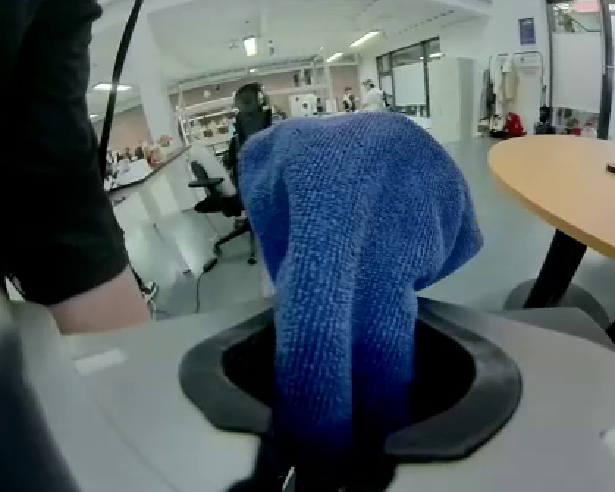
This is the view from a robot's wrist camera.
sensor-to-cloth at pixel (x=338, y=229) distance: 0.07 m
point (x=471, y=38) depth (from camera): 2.13 m
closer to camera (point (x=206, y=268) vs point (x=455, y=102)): Point (x=206, y=268)
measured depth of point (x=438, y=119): 3.40 m
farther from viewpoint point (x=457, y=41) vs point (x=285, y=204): Point (x=457, y=41)
